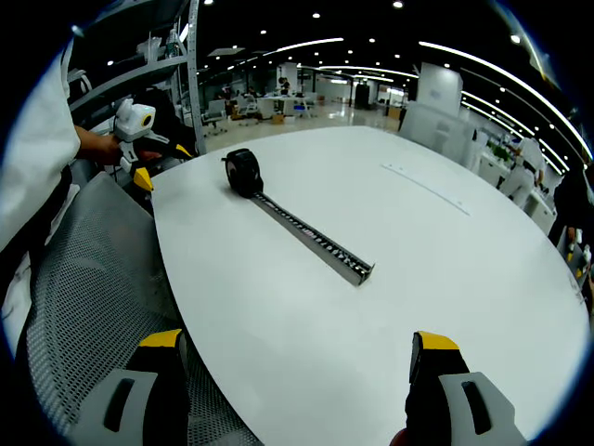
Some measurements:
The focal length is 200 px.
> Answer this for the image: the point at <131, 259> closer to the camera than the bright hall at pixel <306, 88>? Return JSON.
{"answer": true}
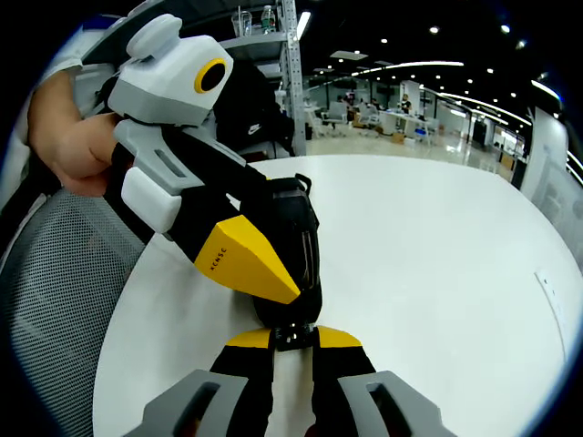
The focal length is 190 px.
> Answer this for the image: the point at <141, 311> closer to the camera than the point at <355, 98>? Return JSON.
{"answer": true}
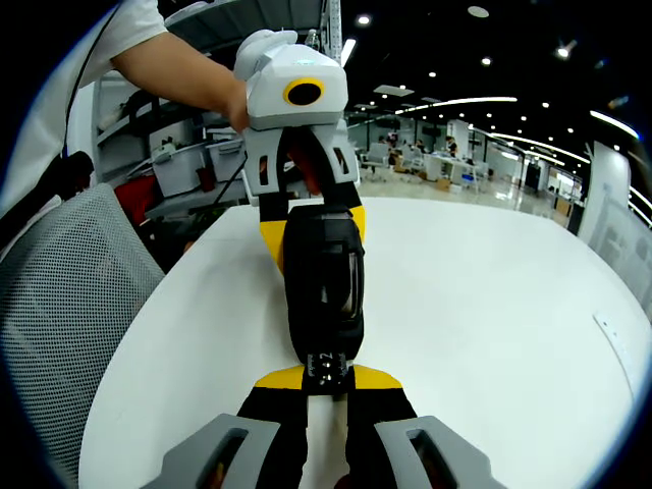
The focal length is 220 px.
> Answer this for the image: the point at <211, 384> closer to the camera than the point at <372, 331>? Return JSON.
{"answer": true}
